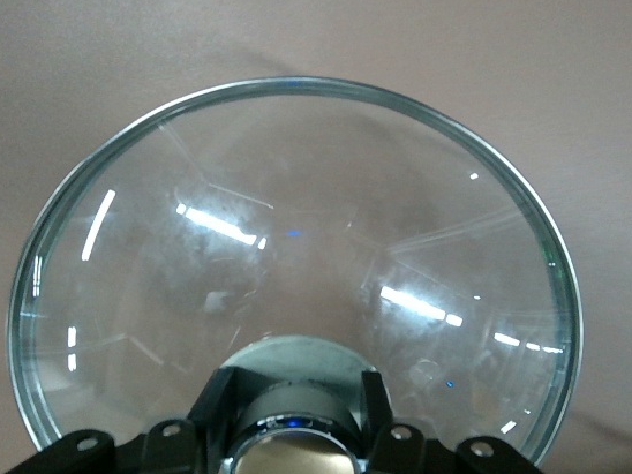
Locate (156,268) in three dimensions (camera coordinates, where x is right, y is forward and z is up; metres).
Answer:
(-0.093, 0.262, -0.018)

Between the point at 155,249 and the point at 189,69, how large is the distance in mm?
102

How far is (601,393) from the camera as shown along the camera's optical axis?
0.298 m

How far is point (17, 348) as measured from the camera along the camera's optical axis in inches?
7.23

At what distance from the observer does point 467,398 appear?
0.255 metres

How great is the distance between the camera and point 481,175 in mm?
245

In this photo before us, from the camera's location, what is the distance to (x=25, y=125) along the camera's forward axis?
0.255 m

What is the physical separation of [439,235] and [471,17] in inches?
4.66

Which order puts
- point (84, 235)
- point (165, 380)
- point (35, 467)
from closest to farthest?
1. point (35, 467)
2. point (84, 235)
3. point (165, 380)

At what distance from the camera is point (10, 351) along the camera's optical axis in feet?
0.600

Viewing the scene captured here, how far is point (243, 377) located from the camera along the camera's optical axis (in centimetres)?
15.9

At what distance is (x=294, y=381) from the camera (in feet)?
0.515

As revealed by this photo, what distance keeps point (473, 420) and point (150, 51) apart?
10.73 inches

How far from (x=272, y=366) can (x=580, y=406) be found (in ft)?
0.829

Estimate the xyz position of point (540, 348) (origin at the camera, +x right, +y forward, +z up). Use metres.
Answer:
(0.126, 0.246, -0.063)

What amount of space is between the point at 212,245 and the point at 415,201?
0.390 feet

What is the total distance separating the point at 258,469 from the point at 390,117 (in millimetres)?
180

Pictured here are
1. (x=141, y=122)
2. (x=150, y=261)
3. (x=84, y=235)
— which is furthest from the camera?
(x=150, y=261)

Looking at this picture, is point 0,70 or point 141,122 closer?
point 141,122

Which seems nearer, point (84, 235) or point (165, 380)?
point (84, 235)

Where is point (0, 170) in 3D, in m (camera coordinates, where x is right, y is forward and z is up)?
(-0.183, 0.262, 0.039)

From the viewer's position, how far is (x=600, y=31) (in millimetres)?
238
